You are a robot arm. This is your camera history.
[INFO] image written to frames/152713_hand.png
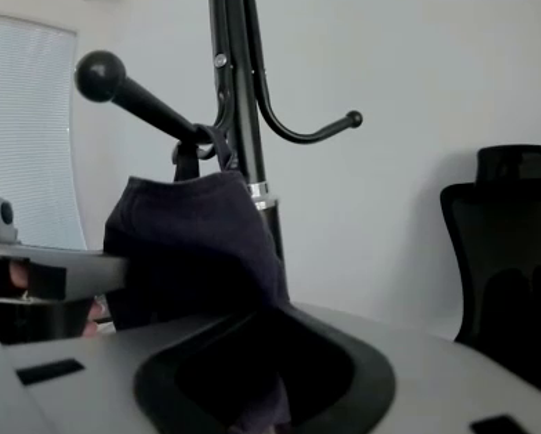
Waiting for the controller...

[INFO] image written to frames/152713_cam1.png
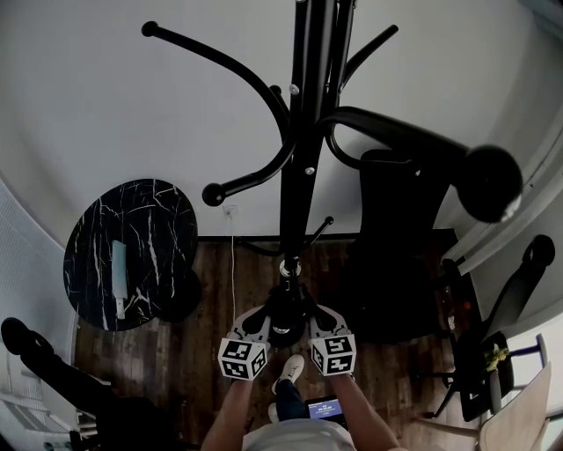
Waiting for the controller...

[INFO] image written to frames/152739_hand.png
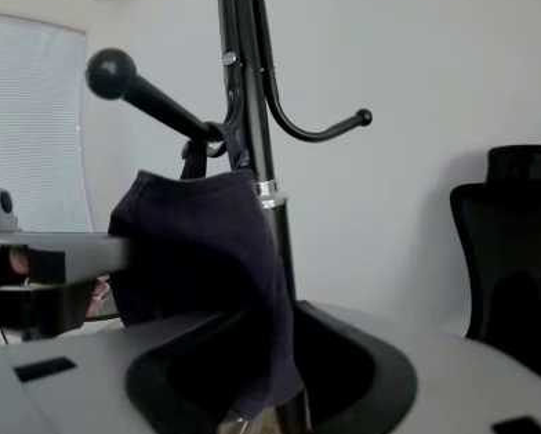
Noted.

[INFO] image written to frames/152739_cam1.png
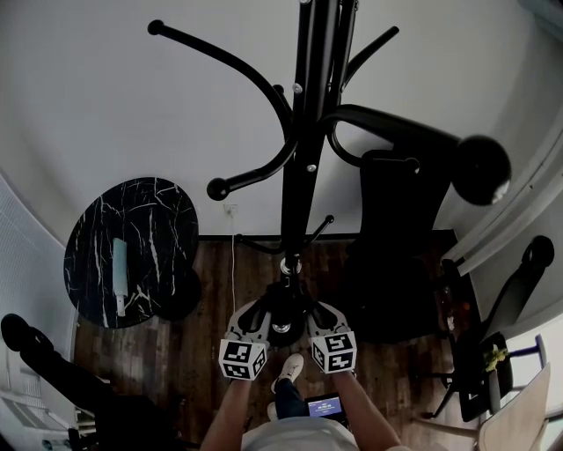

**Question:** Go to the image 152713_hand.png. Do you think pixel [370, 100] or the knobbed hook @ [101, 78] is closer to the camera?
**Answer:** The nearer one is the knobbed hook @ [101, 78].

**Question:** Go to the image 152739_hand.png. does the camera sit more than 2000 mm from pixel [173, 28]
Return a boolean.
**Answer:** False

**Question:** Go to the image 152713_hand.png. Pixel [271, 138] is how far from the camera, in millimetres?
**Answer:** The depth is 828 mm.

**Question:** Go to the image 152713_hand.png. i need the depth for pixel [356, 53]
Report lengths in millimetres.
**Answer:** Somewhere near 612 mm.

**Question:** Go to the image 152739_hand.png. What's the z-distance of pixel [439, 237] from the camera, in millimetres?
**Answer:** The camera is 656 mm from pixel [439, 237].

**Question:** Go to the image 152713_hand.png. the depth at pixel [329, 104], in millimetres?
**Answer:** Around 704 mm.

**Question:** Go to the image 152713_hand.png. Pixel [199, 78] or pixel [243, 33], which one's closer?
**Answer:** It's pixel [243, 33].

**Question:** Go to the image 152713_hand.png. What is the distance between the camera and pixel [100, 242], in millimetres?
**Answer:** 1213 mm or so.

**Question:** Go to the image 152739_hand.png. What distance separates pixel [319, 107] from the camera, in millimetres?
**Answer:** Maybe 726 mm.

